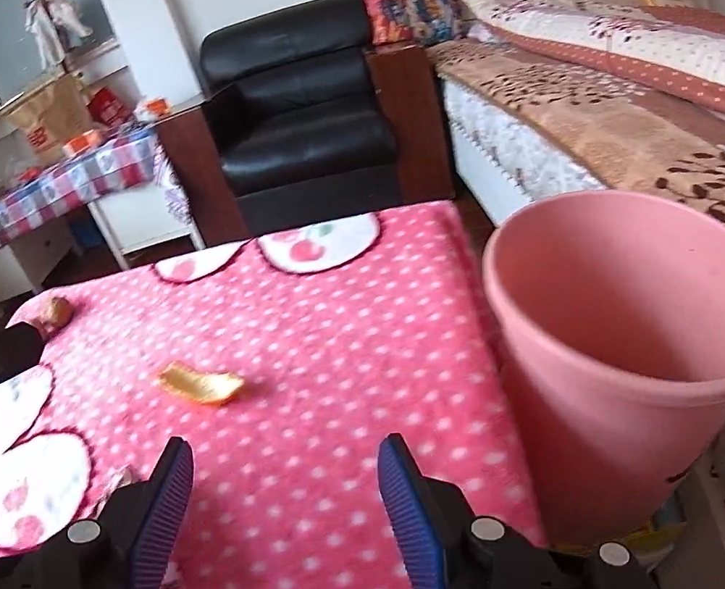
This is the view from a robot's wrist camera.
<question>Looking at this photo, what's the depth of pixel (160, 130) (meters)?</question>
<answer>approx. 1.290 m</answer>
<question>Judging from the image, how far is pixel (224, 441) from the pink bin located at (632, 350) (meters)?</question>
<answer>approx. 0.373 m</answer>
